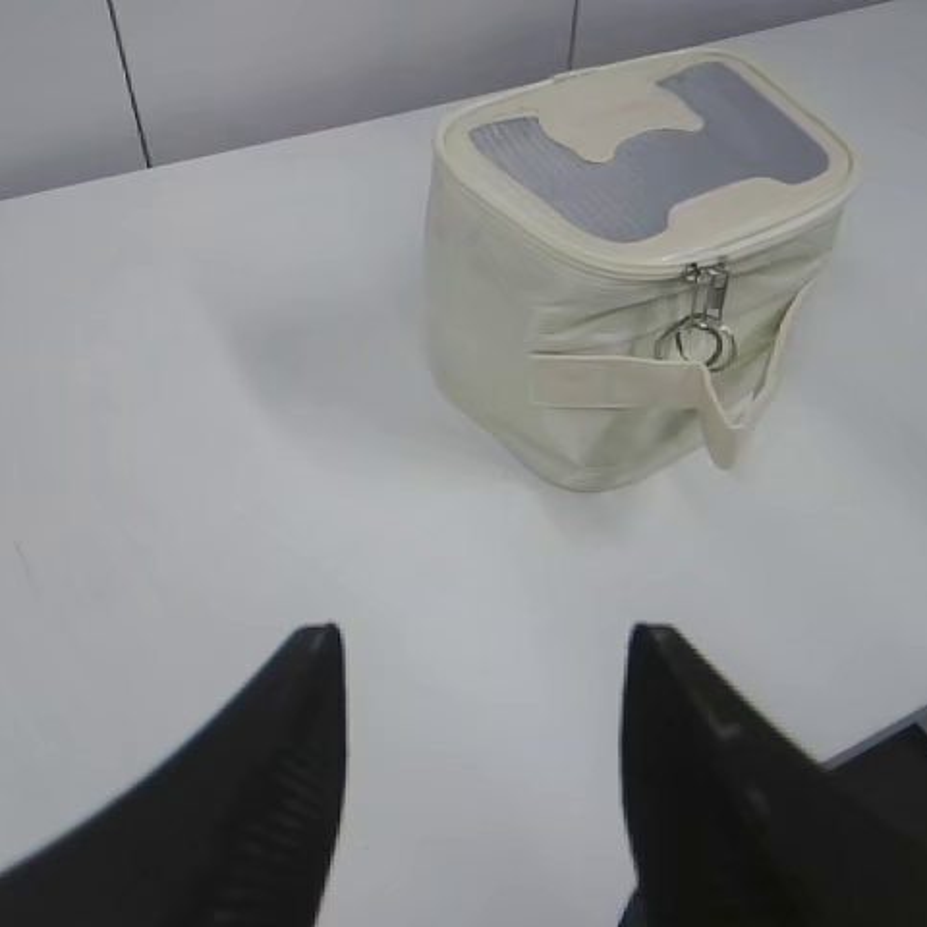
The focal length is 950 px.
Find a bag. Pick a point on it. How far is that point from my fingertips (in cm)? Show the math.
Where the fingertips would meet: pixel (479, 682), depth ≈ 12.0 cm
Bag: pixel (636, 213), depth ≈ 40.4 cm
Forward = object depth − fingertip depth = 40.4 − 12.0 = 28.4 cm
Right of the fingertips ≈ 7.2 cm
Down from the fingertips ≈ -12.5 cm
Total distance = √(forward² + right² + down²) = √(28.4² + 7.2² + (-12.5)²) = 31.9 cm
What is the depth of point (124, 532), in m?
0.45
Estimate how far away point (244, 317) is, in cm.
57.2
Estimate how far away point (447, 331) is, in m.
0.48
